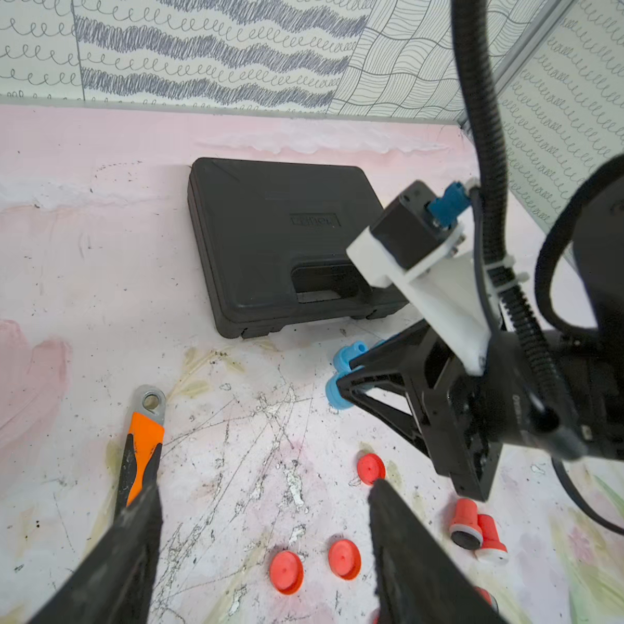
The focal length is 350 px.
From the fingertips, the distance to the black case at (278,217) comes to 30.7 cm.
